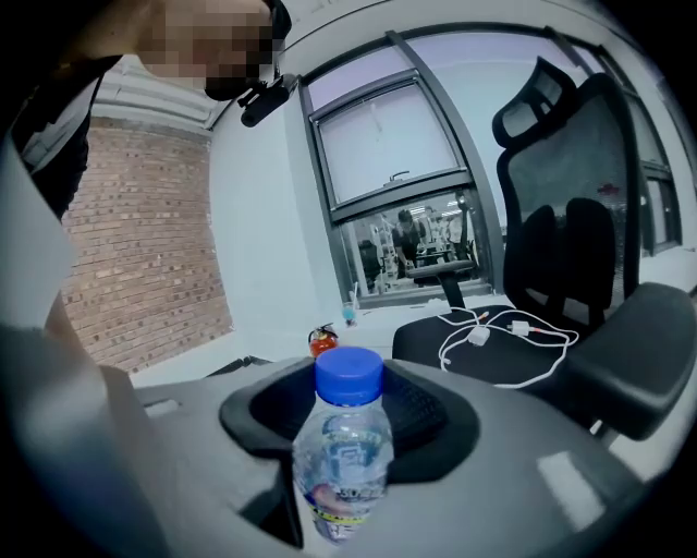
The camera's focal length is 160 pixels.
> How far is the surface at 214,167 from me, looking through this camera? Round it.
~116 cm
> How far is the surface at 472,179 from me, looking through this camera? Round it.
~66 cm
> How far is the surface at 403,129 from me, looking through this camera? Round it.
~79 cm
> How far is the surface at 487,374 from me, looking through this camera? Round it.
~24 cm
